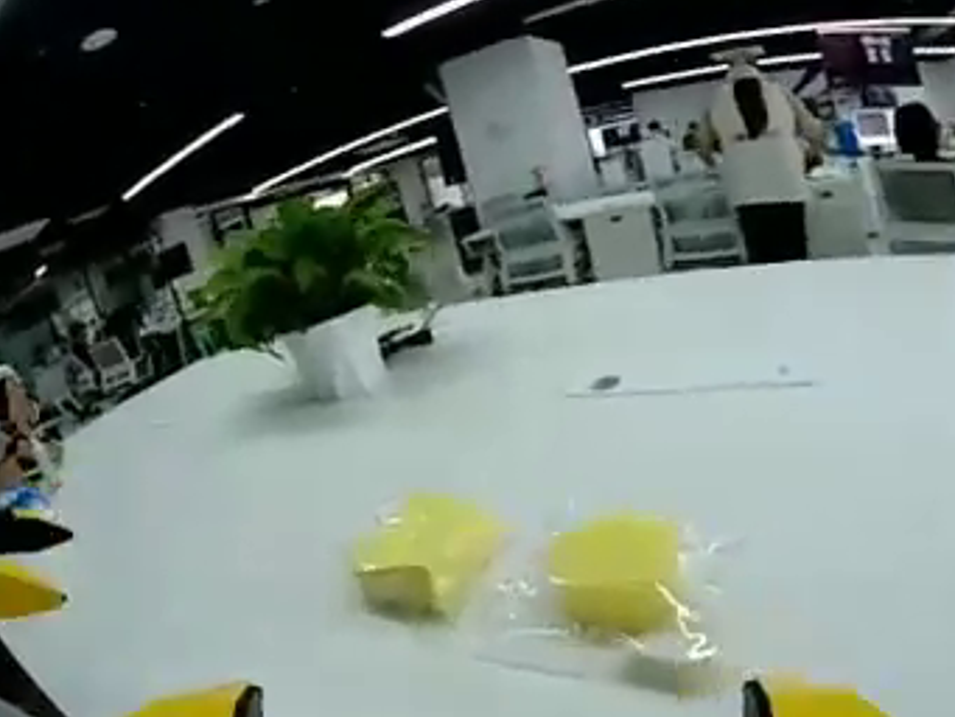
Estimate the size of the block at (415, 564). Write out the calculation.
Actual size ≈ 10.4 cm
Edge pixels: (381, 611), (465, 499)
Size in pixels = sqrt((465 - 381)^2 + (611 - 499)^2) = 140 px
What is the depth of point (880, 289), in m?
0.766
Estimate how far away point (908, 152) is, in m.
1.811
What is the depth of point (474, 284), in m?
5.096
